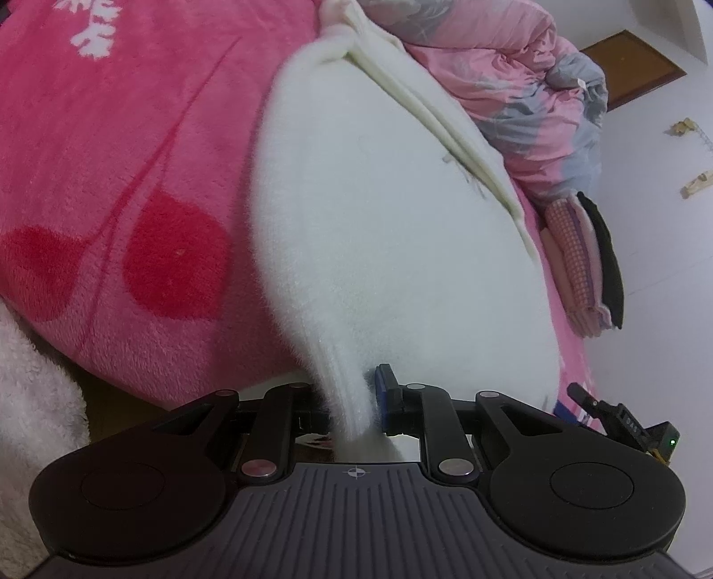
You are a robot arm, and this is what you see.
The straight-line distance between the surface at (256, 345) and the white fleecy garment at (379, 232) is 9.2 centimeters.
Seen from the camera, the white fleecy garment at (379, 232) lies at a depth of 18.1 centimeters.
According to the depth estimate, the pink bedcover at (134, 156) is 10.2 centimeters from the camera.
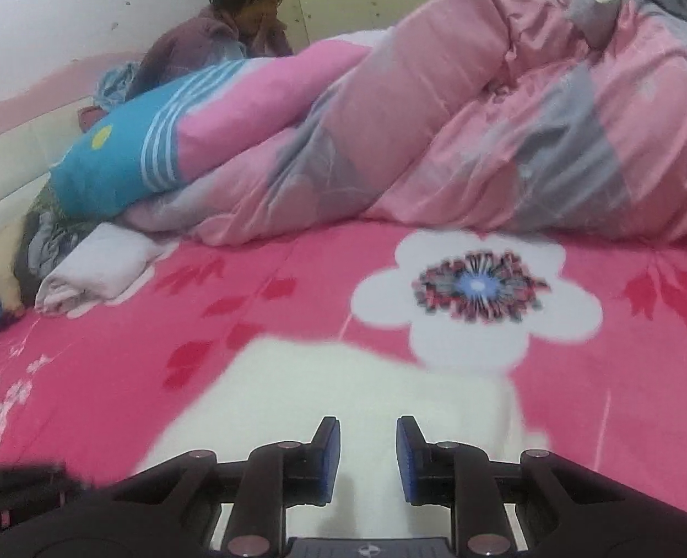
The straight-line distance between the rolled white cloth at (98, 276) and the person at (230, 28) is 80.3 centimeters.
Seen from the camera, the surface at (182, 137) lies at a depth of 60.5 centimeters.
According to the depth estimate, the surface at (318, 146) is 51.1 centimeters from the camera.
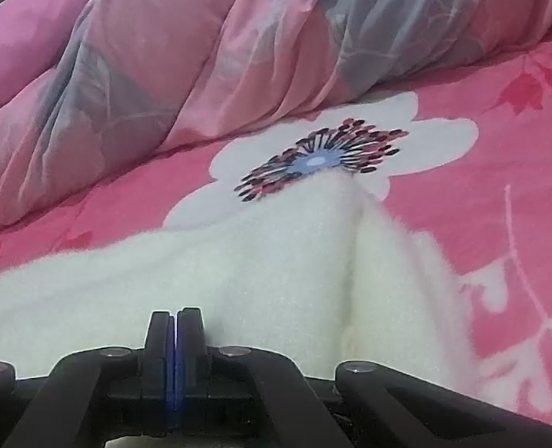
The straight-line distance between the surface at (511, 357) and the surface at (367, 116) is 32.7 centimeters.
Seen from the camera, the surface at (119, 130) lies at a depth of 56.9 centimeters.
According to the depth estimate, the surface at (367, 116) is 47.1 centimeters from the camera.
